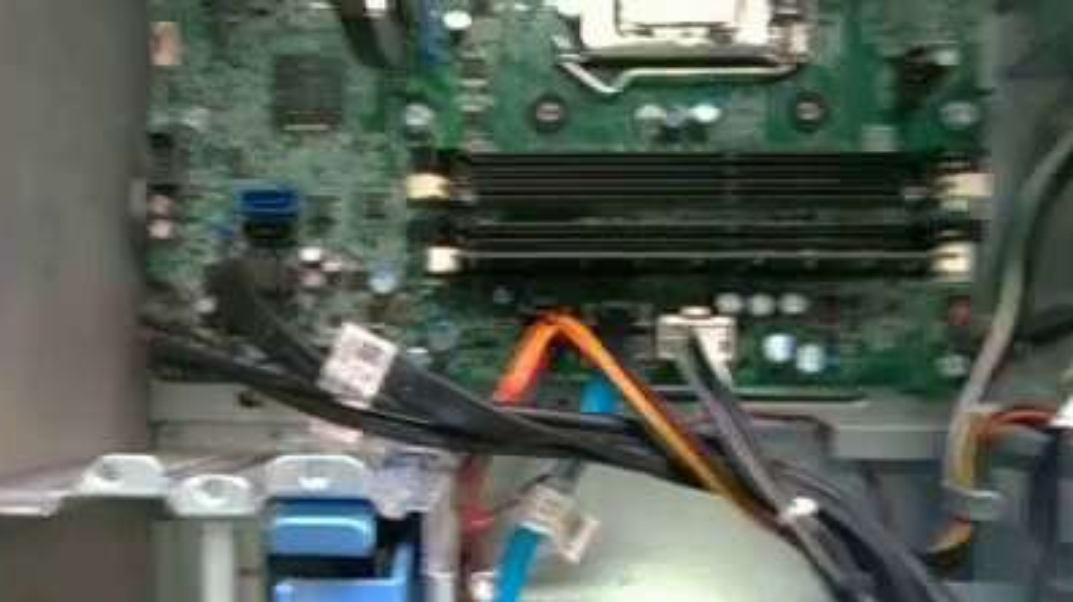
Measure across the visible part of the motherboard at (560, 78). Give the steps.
True span ≈ 24.5 cm
Endpoints: (153, 78), (979, 78)
Apparent span = 979 − 153 = 826 px
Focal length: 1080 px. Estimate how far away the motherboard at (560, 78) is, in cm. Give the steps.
Distance from the camera = focal length × true span ÷ apparent span = 1080 × 24.5 ÷ 826 = 32.0 cm
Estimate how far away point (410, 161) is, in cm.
31.9
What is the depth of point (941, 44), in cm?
31.1
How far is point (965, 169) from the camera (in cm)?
29.7
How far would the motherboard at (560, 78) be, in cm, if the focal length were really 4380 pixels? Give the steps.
Distance from the camera = focal length × true span ÷ apparent span = 4380 × 24.5 ÷ 826 = 129.9 cm
